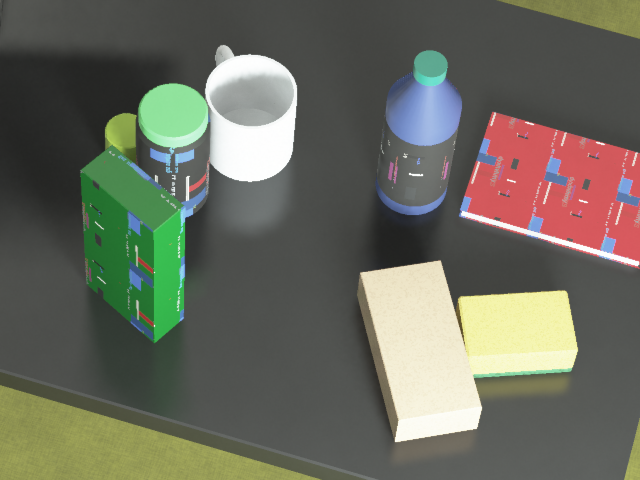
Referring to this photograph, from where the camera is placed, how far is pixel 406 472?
209.8 centimetres

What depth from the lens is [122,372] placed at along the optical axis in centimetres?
213.6

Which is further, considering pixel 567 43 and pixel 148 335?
pixel 567 43

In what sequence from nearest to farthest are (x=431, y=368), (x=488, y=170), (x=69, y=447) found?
1. (x=431, y=368)
2. (x=488, y=170)
3. (x=69, y=447)

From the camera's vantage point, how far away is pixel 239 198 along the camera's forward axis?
2.244m

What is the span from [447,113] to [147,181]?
292 mm

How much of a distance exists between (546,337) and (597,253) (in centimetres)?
13.4

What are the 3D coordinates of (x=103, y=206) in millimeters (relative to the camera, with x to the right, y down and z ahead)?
(-188, -29, 2036)

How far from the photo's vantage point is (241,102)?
2.286 m

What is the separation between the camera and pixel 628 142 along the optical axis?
2.305 metres

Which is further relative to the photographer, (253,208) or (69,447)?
(69,447)

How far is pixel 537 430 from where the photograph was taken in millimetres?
2128

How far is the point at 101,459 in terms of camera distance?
2.869 m

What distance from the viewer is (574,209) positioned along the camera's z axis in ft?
7.365

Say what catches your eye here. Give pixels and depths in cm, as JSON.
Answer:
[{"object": "mug", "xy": [250, 115], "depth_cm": 229.1}, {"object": "sponge", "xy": [517, 333], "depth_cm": 213.7}]

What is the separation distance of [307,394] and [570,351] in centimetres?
24.2

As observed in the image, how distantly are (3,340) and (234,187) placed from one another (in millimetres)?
272

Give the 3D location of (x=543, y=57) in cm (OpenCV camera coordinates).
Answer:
(22.4, -18.3, 235.4)
